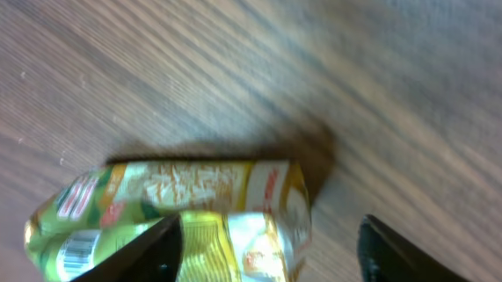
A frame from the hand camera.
Question: From this vantage point, how far off is the barcode at column 75, row 263 (centimetres)? Roughly is fine. Leave out the unit.
Answer: 13

Question: how far should the hand go to the side and up or down to be in front of the barcode at column 75, row 263
I need it in centimetres. Roughly is fine. Leave out the unit. Use signs: + is right and down.
Answer: (-9, 4)

